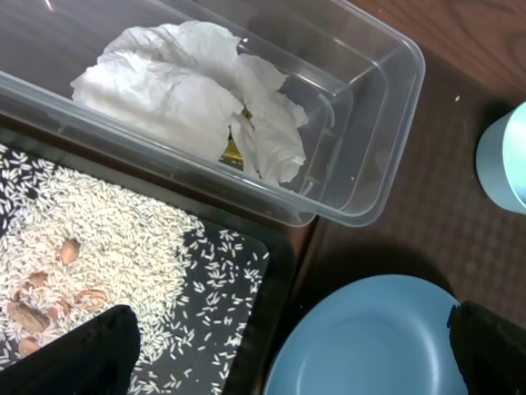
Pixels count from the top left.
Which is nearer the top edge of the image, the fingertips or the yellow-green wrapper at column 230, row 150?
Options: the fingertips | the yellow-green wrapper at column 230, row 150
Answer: the yellow-green wrapper at column 230, row 150
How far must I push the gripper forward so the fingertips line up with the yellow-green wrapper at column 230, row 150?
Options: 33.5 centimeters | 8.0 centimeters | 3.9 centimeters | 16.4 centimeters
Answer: 16.4 centimeters
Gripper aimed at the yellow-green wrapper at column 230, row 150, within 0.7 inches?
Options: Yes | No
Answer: No
